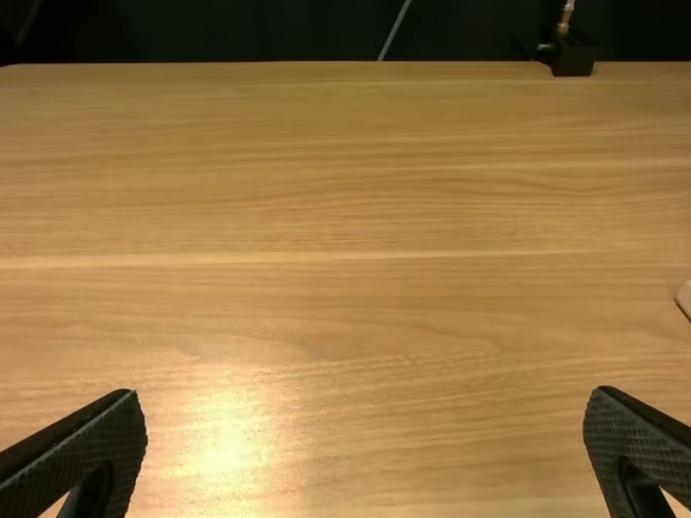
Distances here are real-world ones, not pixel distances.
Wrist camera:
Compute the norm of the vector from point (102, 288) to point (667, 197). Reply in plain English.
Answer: Point (667, 197) lies at a distance from point (102, 288) of about 41.8 cm.
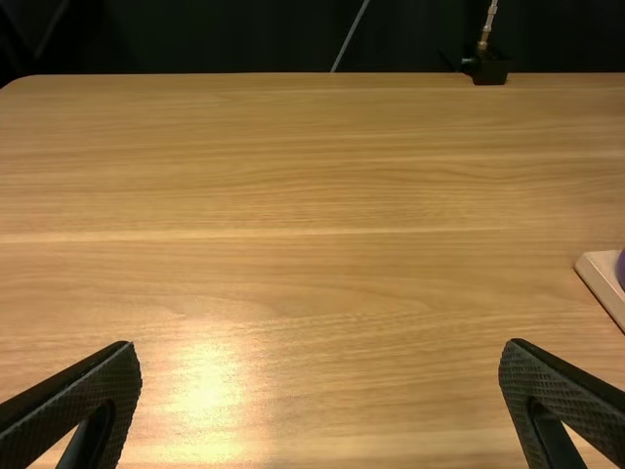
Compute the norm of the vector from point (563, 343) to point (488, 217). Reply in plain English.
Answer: Point (488, 217) lies at a distance from point (563, 343) of about 12.3 cm.
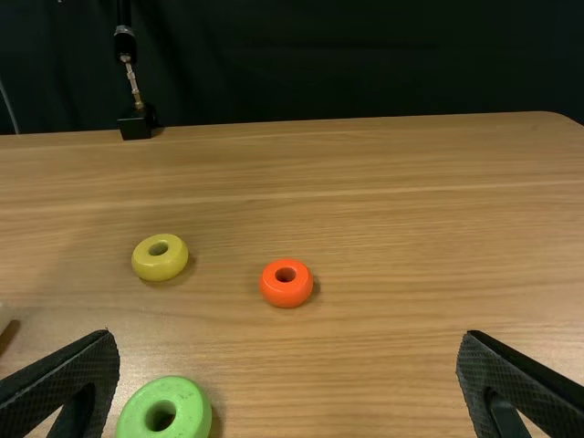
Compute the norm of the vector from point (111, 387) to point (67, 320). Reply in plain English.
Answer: Point (67, 320) lies at a distance from point (111, 387) of about 23.2 cm.
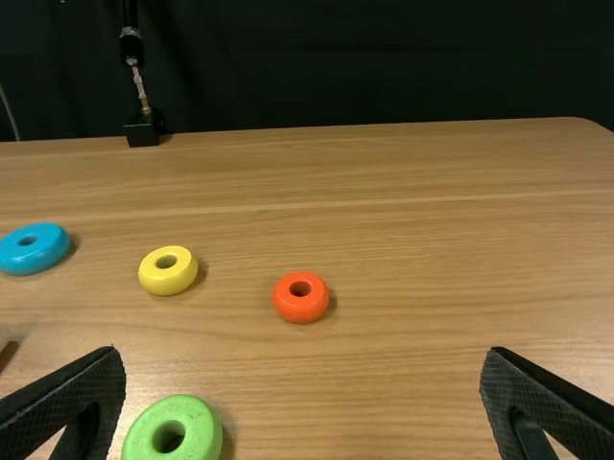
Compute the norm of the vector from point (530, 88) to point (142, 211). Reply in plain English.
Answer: Point (142, 211) lies at a distance from point (530, 88) of about 64.2 cm.
